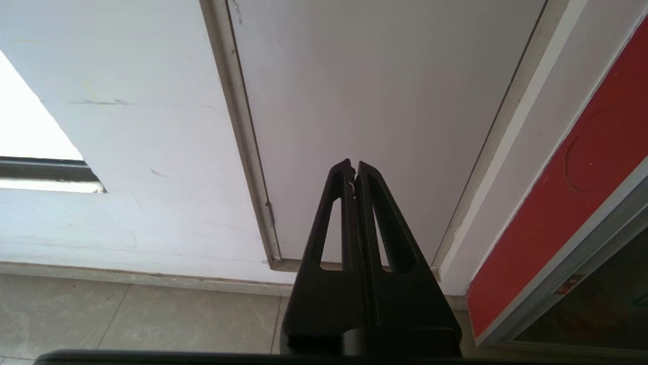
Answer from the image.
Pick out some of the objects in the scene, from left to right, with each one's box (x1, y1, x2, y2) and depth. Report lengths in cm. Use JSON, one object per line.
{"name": "window", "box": [0, 52, 105, 193], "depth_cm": 90.2}
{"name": "white door", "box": [229, 0, 543, 262], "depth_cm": 62.1}

